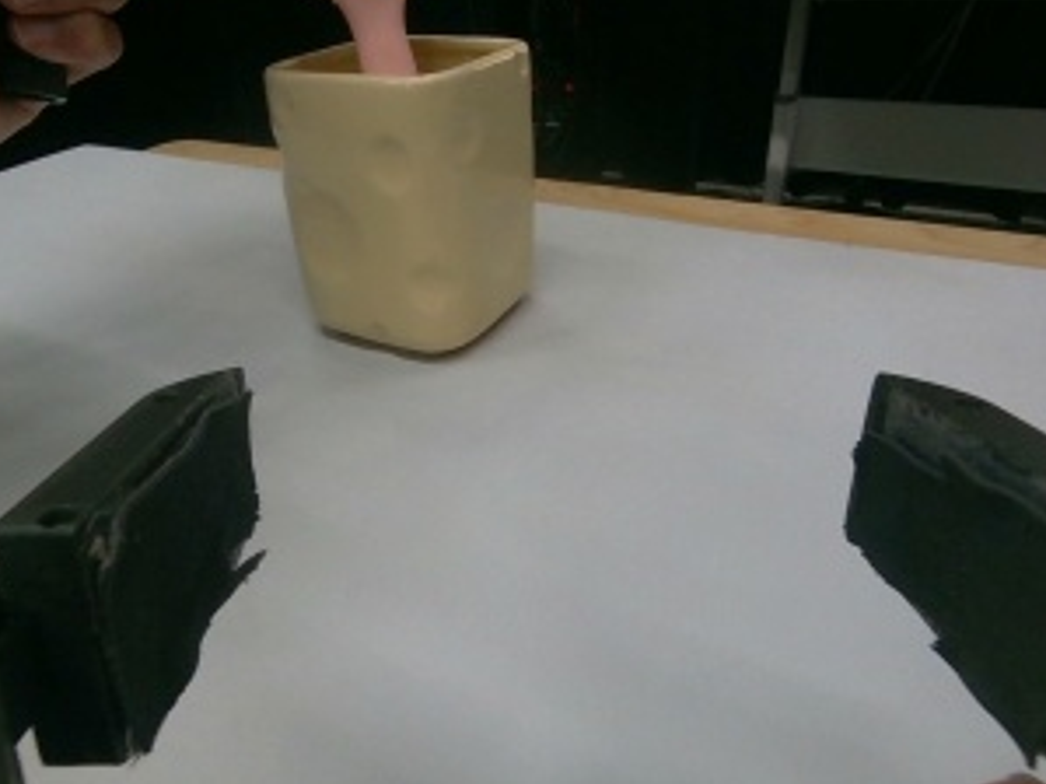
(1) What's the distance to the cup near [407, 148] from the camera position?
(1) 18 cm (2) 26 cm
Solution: 2
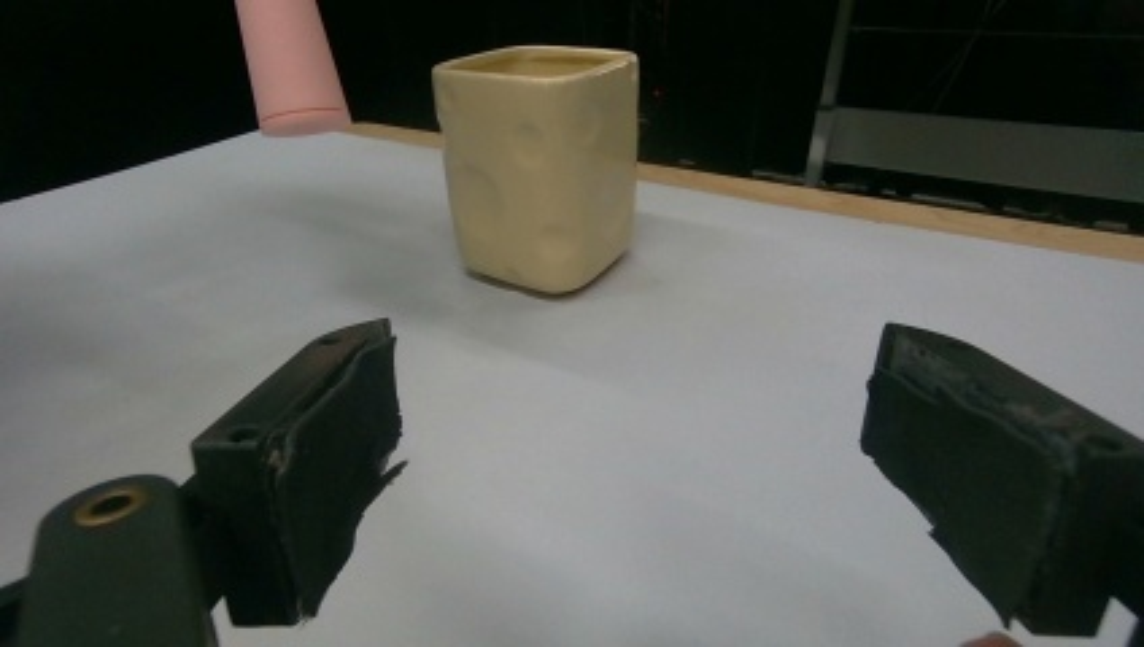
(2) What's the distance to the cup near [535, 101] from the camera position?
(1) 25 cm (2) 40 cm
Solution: 1
